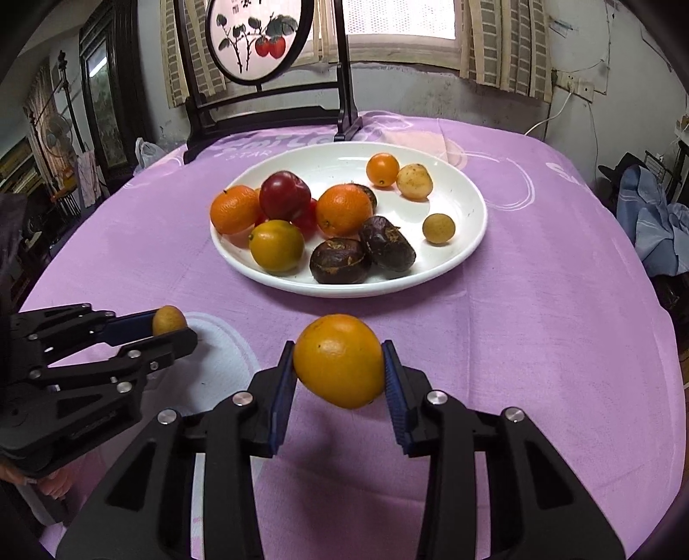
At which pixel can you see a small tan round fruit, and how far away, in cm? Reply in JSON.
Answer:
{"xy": [439, 229], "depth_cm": 19.7}

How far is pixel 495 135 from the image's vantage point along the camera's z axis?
0.39 meters

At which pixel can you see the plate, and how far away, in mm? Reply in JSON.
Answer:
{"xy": [469, 241], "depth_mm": 179}

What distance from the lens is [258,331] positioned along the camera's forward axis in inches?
6.82

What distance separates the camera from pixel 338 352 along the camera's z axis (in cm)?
10.0

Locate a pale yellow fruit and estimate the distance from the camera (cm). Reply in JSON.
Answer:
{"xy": [414, 182], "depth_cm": 24.2}

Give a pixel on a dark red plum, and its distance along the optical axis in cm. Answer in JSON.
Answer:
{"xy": [283, 195], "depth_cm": 18.1}

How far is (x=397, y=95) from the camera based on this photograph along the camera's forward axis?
82.8 centimetres

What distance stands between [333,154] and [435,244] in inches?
7.51

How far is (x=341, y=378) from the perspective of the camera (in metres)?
0.10

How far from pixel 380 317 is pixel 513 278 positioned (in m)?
0.11

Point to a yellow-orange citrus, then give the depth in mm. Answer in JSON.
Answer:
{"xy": [276, 245], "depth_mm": 174}

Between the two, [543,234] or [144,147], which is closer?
[543,234]

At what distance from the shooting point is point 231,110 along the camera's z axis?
1011 mm

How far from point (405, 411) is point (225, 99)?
0.59m

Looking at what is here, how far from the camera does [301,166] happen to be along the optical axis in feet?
1.01

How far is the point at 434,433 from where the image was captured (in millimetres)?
67

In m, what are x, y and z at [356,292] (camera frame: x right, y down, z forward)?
(0.009, 0.006, 0.149)

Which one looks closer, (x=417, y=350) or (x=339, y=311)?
(x=417, y=350)

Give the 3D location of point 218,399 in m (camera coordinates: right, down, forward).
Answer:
(-0.076, 0.073, 0.141)

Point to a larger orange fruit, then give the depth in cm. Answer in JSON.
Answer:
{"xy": [339, 361], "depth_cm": 9.9}

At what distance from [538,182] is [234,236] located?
1.236 feet

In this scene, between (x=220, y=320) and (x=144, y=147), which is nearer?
(x=220, y=320)
